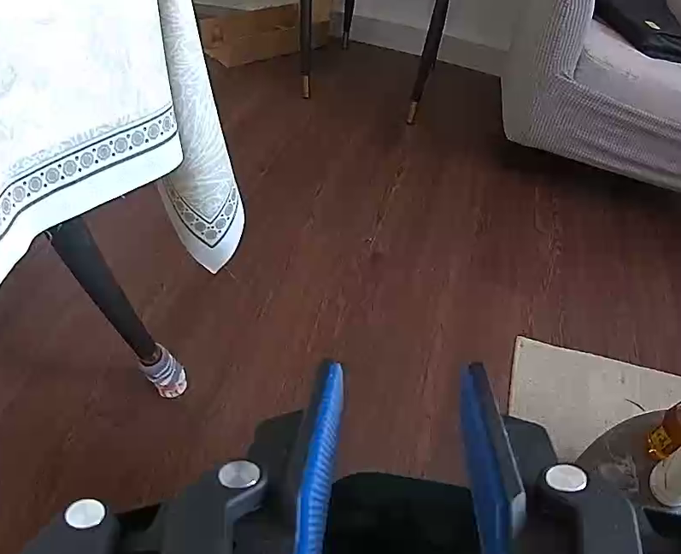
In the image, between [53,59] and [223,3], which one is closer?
[53,59]

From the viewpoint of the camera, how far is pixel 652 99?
909mm

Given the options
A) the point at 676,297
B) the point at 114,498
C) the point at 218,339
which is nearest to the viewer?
the point at 114,498

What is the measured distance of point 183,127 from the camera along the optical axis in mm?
414

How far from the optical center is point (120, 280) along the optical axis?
0.881 metres

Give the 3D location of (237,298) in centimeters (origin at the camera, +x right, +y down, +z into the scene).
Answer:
(-17.6, 3.8, 88.1)

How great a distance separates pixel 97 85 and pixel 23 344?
24.99 inches

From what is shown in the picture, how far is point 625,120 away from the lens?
961 mm

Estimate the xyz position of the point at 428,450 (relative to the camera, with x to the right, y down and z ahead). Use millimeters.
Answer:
(121, 249, 716)

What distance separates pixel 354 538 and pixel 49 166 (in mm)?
455

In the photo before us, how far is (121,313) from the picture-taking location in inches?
23.24

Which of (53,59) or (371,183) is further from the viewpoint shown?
(371,183)

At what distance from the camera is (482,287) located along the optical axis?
3.085 feet

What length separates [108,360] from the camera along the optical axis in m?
0.769

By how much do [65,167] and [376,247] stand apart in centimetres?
72.3

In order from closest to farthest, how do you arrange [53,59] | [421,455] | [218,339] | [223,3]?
[53,59] < [421,455] < [218,339] < [223,3]

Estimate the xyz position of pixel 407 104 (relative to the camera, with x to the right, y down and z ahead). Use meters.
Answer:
(0.180, -0.478, 1.396)

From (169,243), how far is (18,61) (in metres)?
0.719

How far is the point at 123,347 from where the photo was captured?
78.7 cm

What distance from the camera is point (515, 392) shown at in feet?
2.590

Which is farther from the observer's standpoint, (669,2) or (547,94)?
(669,2)

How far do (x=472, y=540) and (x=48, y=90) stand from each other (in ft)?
1.730

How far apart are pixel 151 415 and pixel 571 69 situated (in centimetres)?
99.6
